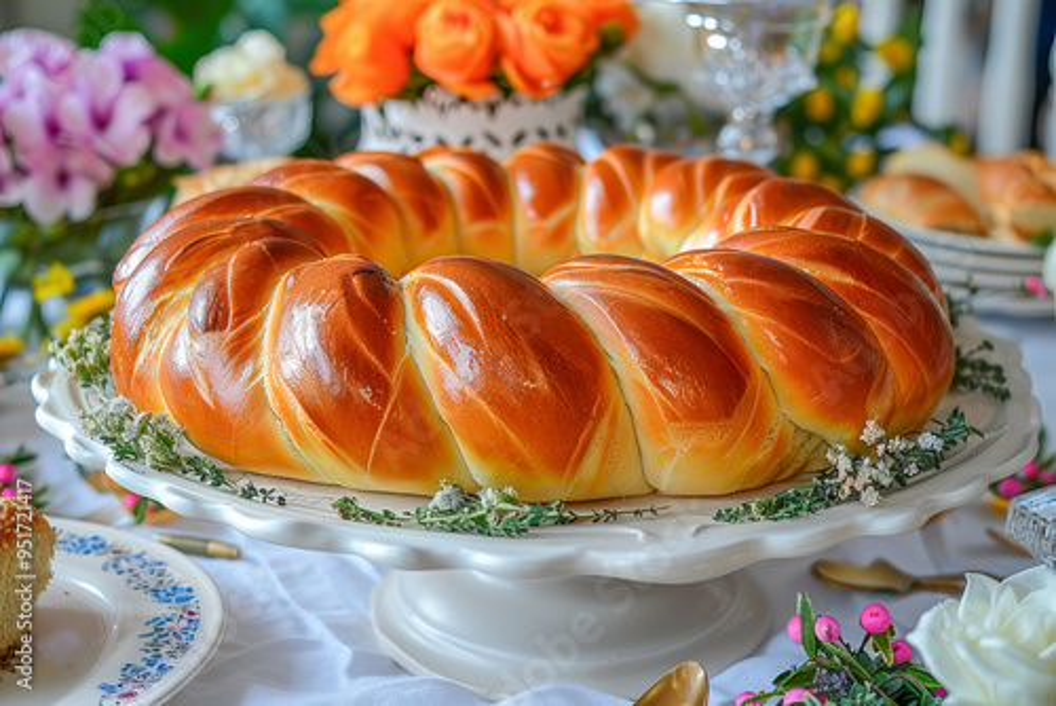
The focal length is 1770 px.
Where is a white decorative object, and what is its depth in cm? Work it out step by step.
Location: (472, 123)
Edges: (362, 127), (581, 117)
Size in pixels = sqrt((581 - 362)^2 + (127 - 117)^2) = 219 px
Physical size ≈ 11.0 cm
Distance from the camera = focal length * physical size / size in pixels = 1770 * 11.0 / 219 = 88.9 cm
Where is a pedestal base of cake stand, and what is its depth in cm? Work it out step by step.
Location: (564, 626)
Edges: (374, 626), (767, 630)
Size in pixels = sqrt((767 - 374)^2 + (630 - 626)^2) = 393 px
Physical size ≈ 14.1 cm
Distance from the camera = focal length * physical size / size in pixels = 1770 * 14.1 / 393 = 63.5 cm
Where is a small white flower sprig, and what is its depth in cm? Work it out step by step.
Location: (482, 514)
Edges: (334, 506), (660, 510)
Size in pixels = sqrt((660 - 334)^2 + (510 - 506)^2) = 326 px
Physical size ≈ 10.5 cm
Distance from the camera = focal length * physical size / size in pixels = 1770 * 10.5 / 326 = 57.0 cm
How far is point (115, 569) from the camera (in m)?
0.635
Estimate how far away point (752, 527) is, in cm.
57.2
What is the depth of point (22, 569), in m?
0.595
